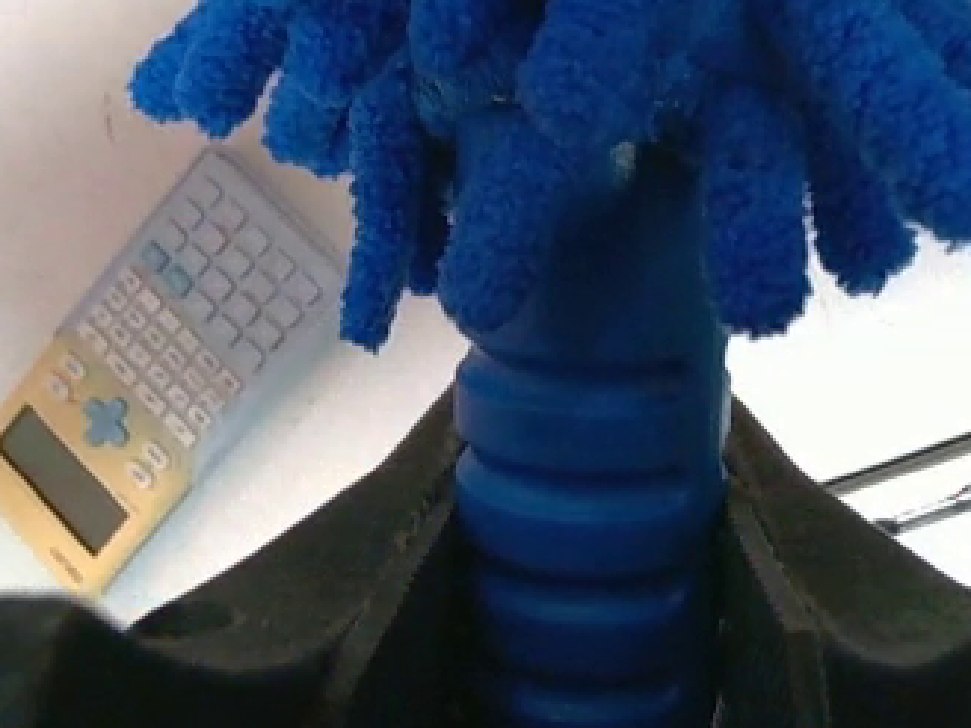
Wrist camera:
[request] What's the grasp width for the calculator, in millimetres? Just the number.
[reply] 79
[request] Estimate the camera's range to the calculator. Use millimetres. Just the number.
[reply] 416
